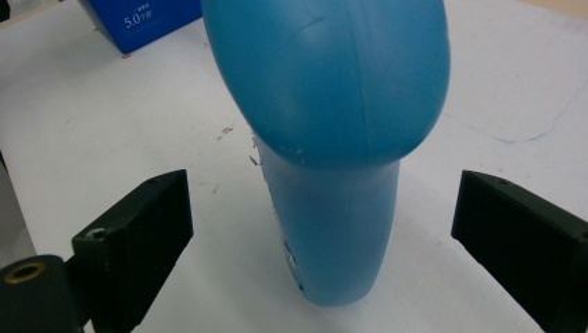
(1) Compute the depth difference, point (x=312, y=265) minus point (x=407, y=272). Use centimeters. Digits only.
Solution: -6.0
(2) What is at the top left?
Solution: It is the corner of a blue box with white printing.
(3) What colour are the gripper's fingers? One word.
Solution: Black
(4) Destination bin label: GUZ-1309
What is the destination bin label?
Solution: The destination bin label is GUZ-1309.
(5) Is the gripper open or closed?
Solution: It is open.
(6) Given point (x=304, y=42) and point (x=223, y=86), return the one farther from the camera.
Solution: point (x=223, y=86)
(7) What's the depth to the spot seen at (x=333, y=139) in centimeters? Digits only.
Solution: 5.6
